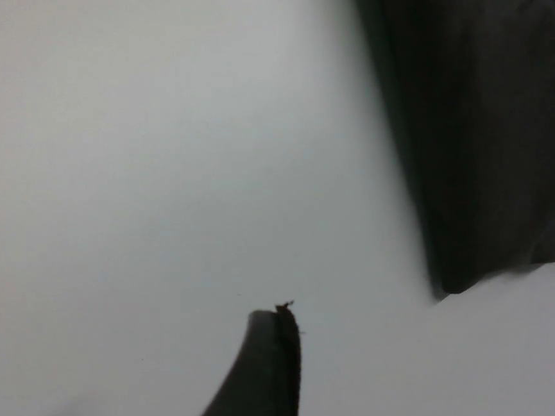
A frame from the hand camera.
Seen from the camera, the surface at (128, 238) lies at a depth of 272 millimetres.
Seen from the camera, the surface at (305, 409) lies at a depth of 310 millimetres.
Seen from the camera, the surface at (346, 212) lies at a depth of 337 millimetres.
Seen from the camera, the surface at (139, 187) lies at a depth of 278 millimetres.
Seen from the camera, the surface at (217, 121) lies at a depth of 304 millimetres.
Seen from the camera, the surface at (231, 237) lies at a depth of 299 millimetres.
